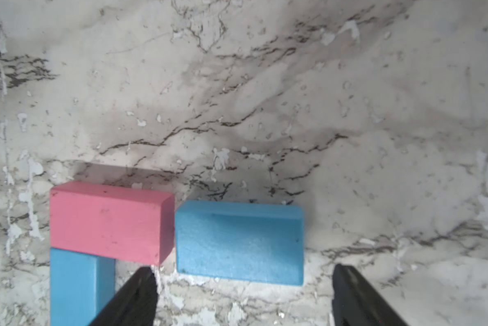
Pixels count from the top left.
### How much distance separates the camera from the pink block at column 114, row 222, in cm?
13.1

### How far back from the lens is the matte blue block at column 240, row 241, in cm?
11.5

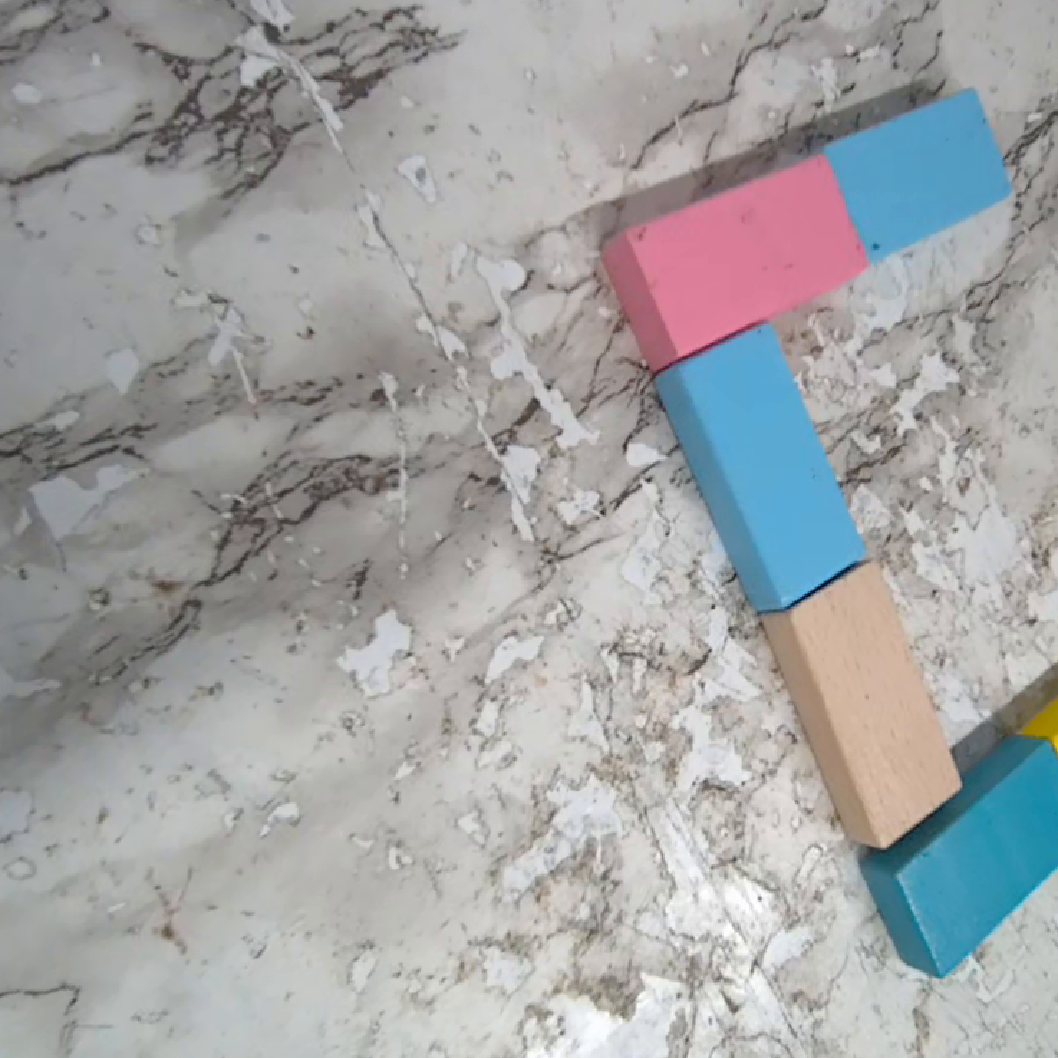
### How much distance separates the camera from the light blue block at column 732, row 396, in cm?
22.3

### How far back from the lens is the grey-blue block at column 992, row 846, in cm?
24.7

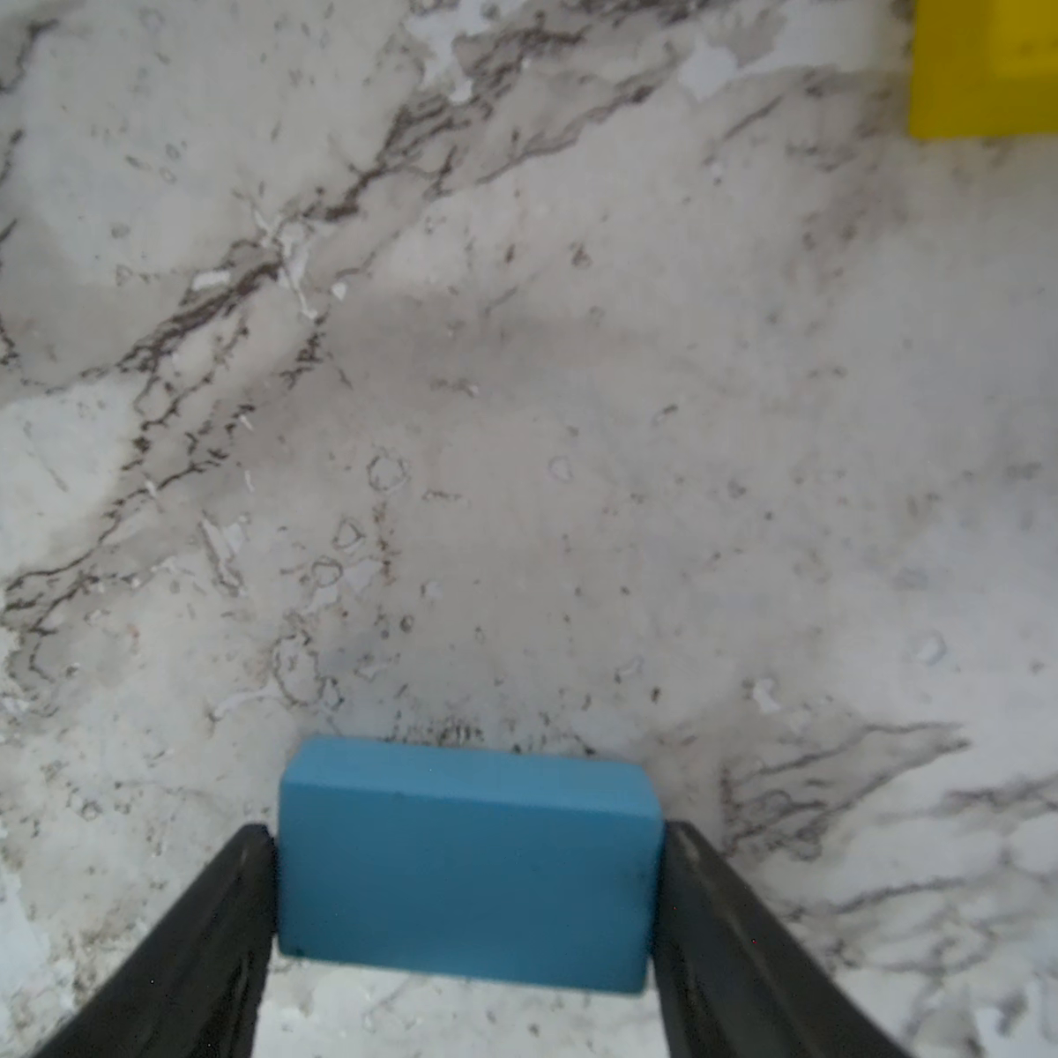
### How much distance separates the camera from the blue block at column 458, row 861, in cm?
8.7

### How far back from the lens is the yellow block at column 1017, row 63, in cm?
7.3

